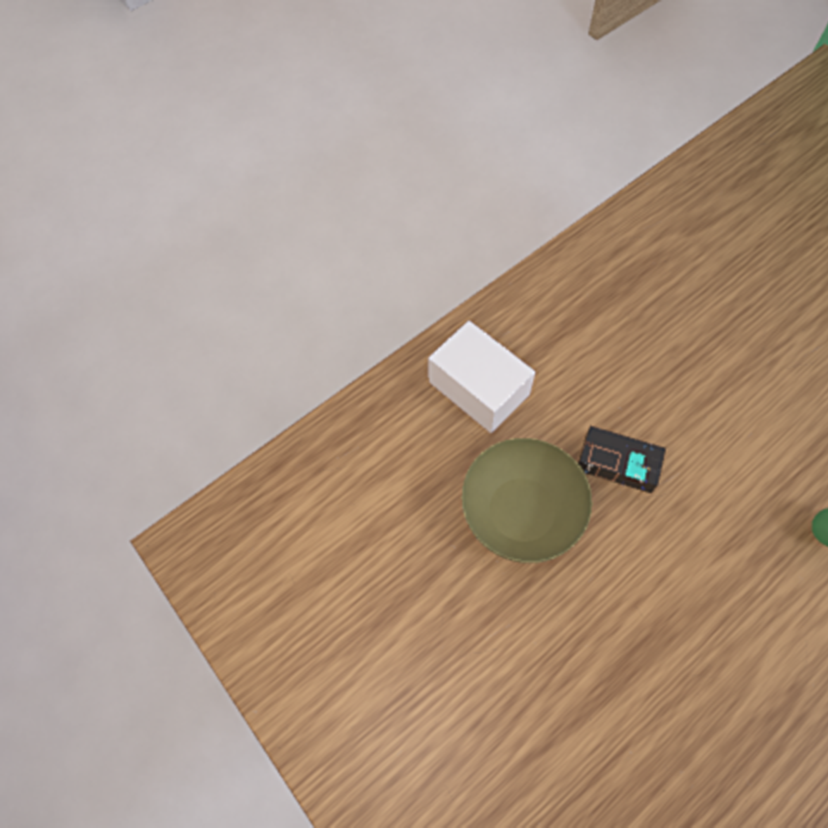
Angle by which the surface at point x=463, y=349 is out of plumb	90°
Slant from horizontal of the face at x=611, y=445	0°
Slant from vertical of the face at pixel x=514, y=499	90°
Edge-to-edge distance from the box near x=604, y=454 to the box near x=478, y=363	8.1 cm
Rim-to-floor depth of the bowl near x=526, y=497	4.1 cm
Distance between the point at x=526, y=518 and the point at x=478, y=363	18.0 cm
